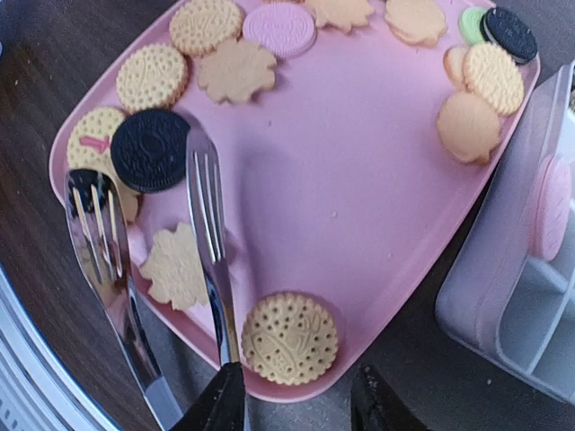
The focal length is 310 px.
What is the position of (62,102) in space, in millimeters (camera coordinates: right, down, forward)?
(-168, -81, 169)

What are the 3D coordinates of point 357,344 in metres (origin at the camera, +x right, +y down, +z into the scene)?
(0.032, 0.065, 0.140)

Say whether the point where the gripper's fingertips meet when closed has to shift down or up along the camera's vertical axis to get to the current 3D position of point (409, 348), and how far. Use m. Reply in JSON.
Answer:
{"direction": "down", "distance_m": 0.020}

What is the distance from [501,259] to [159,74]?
201 millimetres

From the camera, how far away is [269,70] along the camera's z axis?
15.2cm

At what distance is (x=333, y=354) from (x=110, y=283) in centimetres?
11.0

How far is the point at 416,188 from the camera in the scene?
154 millimetres

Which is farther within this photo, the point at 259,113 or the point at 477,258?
the point at 259,113

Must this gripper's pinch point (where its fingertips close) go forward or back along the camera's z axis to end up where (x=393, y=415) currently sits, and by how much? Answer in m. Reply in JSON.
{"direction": "back", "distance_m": 0.033}

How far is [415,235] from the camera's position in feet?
0.496

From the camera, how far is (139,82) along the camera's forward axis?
0.154 metres

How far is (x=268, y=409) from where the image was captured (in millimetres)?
145

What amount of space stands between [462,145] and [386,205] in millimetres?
54

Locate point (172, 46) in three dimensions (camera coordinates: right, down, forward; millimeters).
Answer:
(-74, -104, 159)

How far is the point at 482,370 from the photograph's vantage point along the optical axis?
0.474ft

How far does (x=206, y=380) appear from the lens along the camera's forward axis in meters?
0.148

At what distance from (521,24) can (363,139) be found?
0.161m

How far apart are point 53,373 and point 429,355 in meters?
0.247

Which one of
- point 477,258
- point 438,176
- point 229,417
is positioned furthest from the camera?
point 438,176

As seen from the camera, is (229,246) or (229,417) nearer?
(229,417)

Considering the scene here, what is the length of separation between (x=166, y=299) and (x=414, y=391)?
14.5 cm

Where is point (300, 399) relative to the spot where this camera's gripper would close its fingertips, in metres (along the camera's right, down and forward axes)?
(0.003, 0.038, 0.040)

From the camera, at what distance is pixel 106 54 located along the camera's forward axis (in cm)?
17.3

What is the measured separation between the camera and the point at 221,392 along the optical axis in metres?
0.072

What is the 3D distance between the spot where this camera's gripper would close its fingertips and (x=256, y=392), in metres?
0.059

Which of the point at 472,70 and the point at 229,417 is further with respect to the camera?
the point at 472,70

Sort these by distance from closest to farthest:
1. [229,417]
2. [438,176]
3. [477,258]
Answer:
1. [229,417]
2. [477,258]
3. [438,176]
